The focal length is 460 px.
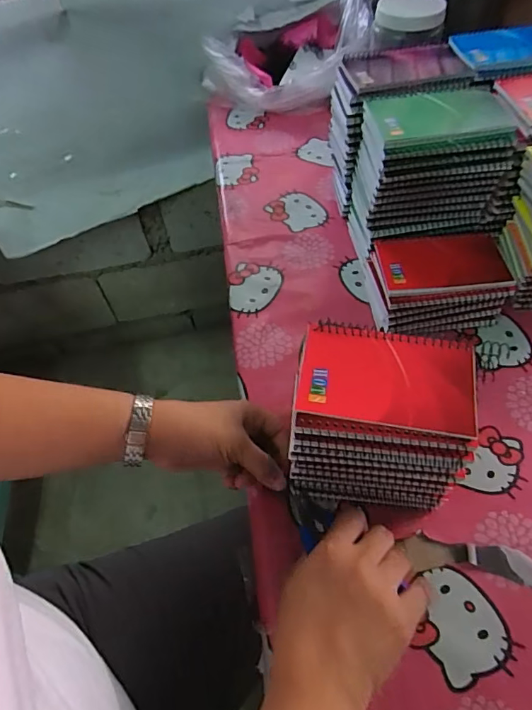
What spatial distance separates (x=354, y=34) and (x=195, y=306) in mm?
788

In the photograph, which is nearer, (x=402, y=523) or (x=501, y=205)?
(x=402, y=523)

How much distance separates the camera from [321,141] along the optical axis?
0.731 m

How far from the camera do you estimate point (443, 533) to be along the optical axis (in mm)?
402

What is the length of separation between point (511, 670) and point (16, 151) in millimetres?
1094

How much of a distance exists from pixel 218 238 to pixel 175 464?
2.838 feet

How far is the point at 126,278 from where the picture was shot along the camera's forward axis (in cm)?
121.6

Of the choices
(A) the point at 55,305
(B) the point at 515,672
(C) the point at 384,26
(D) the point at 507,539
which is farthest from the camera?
(A) the point at 55,305

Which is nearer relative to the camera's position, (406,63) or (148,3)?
(406,63)

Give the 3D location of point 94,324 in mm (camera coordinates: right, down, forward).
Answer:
(-495, -87, 1328)

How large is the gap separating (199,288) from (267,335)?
0.793 metres

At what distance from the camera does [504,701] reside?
0.336 m

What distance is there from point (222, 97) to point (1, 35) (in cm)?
39.5

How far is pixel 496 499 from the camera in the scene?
1.364 feet

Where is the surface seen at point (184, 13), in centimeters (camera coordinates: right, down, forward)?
(-14.3, -59.7, 80.7)

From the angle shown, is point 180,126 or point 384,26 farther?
point 180,126

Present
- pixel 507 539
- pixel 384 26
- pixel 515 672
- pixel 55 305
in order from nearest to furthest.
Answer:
1. pixel 515 672
2. pixel 507 539
3. pixel 384 26
4. pixel 55 305

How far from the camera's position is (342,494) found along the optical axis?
0.411 meters

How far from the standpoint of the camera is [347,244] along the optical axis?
0.607 meters

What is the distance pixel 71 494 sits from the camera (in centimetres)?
109.8

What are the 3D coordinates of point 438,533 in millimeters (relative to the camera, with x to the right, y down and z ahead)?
(150, 156, 402)

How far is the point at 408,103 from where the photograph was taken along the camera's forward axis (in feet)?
1.598

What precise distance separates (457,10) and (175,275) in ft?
2.690
